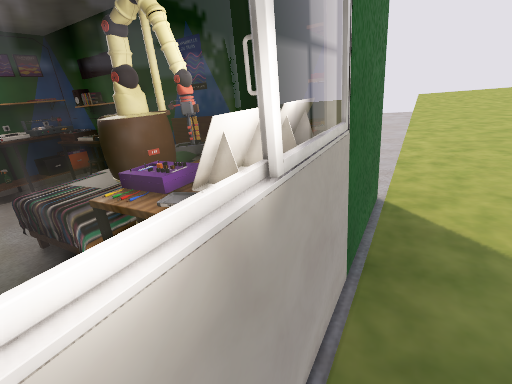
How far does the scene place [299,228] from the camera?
923mm

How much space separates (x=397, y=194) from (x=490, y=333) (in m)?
1.84

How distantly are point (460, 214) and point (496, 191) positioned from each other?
789 millimetres

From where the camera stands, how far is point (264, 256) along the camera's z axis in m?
0.71

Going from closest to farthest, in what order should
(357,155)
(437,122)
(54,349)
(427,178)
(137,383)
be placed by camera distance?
(54,349) < (137,383) < (357,155) < (427,178) < (437,122)

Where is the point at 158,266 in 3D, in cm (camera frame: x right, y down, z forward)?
(-14.8, 11.3, 41.1)

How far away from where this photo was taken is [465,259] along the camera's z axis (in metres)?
1.83

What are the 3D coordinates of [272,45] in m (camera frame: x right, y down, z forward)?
(0.040, -0.357, 0.658)

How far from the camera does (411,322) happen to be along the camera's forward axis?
1402 millimetres

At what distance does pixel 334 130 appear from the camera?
121.7cm

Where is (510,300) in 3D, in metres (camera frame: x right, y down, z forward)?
(1.387, 0.591, 1.473)

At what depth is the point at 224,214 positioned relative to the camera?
22.29 inches

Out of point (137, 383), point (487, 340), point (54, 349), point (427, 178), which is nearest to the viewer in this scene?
point (54, 349)

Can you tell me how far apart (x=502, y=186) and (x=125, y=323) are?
380.0 cm

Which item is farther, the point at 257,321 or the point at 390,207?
the point at 390,207

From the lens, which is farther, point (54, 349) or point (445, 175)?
point (445, 175)

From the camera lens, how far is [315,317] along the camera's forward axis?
1209 mm

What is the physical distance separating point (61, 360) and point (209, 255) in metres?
0.26

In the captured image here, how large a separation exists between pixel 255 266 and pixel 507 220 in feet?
8.58

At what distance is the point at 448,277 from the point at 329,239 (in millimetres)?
981

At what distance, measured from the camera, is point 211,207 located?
0.57 meters

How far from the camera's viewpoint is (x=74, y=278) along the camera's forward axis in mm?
347
